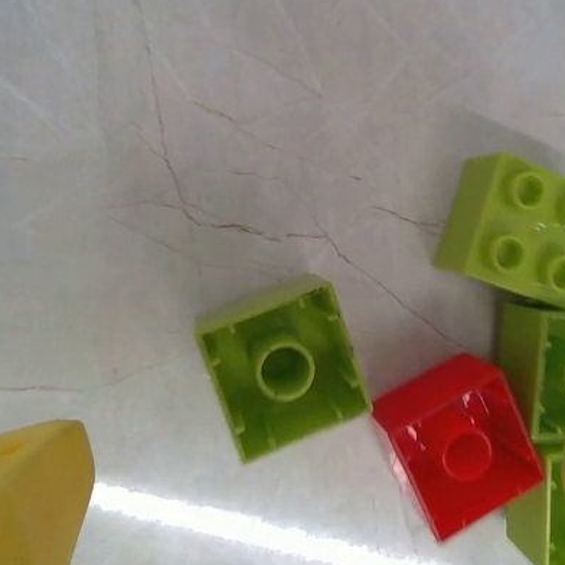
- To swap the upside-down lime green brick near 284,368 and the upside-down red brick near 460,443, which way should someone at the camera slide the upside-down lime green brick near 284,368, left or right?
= right
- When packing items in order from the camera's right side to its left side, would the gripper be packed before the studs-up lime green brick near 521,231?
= no
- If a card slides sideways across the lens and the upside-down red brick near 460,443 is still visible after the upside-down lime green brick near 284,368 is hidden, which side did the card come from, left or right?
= left
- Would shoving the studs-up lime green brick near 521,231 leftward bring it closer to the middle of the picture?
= yes
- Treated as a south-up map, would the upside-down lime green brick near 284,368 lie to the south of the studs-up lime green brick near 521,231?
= no
